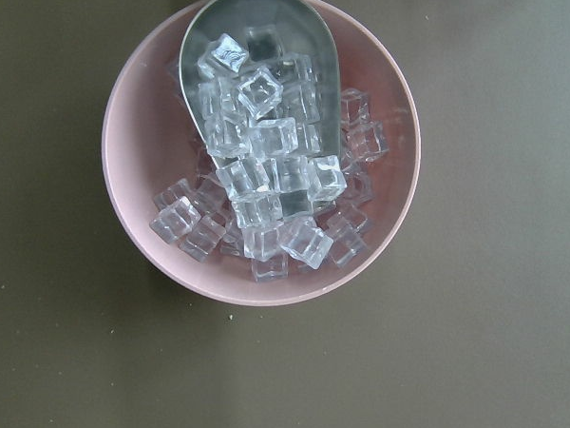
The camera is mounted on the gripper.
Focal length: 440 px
Point (349, 116) is how far from the camera? [millimetres] Around 329 millimetres.
What depth does the camera see point (232, 50) at? [millimetres] Somewhere near 282 millimetres.
Compute the depth of point (58, 154) in camera coordinates. [millimetres] Close to 373 millimetres.
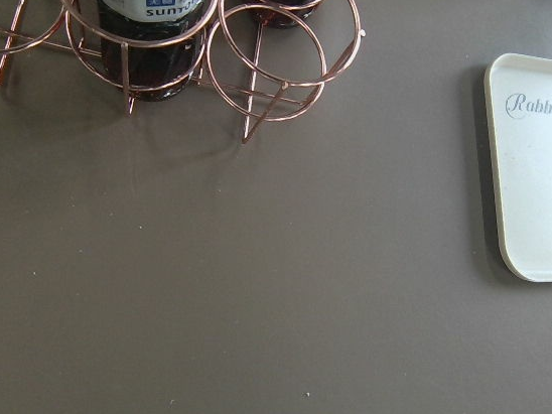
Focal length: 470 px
Point (23, 65) is how far from the camera? [millimetres] Around 335 millimetres.
What depth does the camera see point (337, 136) at? [millimetres] Somewhere near 398 millimetres.
Compute the depth of point (58, 317) in camera coordinates. [millimetres] Close to 317 millimetres.
